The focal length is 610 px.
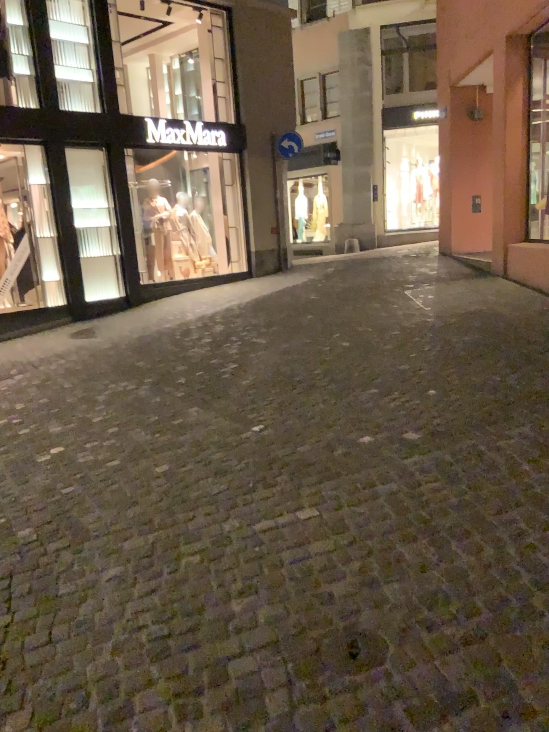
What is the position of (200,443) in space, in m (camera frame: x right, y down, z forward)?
(-0.48, 0.56, 3.97)

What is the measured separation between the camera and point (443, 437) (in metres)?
3.42

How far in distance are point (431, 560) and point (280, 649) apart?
2.28 ft

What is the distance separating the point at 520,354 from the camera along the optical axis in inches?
181

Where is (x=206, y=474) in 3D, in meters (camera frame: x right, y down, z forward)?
(-0.38, 0.66, 3.47)

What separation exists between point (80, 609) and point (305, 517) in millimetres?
1029

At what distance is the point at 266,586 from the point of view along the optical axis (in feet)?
7.62

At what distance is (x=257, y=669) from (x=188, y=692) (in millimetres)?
216

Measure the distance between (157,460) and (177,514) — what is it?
0.81 metres

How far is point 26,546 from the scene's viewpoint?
2.97m

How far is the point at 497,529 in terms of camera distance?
2455 millimetres

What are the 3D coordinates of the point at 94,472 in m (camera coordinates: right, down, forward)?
(-1.11, 0.70, 3.77)

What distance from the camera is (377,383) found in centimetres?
448

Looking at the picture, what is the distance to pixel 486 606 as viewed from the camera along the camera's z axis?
6.59ft

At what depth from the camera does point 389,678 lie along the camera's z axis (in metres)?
1.77

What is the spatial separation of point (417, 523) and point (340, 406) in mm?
1627

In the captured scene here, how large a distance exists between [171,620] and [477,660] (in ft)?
3.46

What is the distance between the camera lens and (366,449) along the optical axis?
11.3 ft
